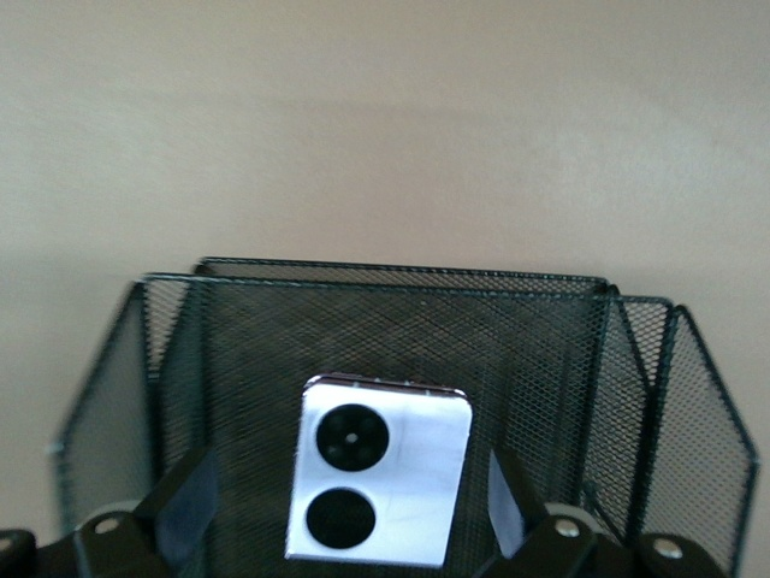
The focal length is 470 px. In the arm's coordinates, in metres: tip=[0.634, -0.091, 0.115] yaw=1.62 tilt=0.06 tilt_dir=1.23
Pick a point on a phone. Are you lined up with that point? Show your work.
Phone: pixel (379, 471)
Where the gripper would land: (357, 420)
Error right in the picture: about 0.010 m
Error up in the picture: about -0.024 m
Picture right, in the arm's axes = (cos(yaw), sin(yaw)) = (cos(1.62), sin(1.62)) = (-0.049, 0.999)
Picture up, in the arm's axes = (-sin(yaw), cos(yaw)) = (-0.999, -0.049)
Move = error right * picture right + error up * picture up = 0.010 * (-0.049, 0.999) + (-0.024) * (-0.999, -0.049) = (0.023, 0.011) m
New position = tip + move = (0.634, -0.091) + (0.023, 0.011) = (0.657, -0.080) m
Length of the move = sqrt(0.023^2 + 0.011^2) = 0.025 m
Lined up (within 0.02 m)? 0.025 >= 0.02, so no
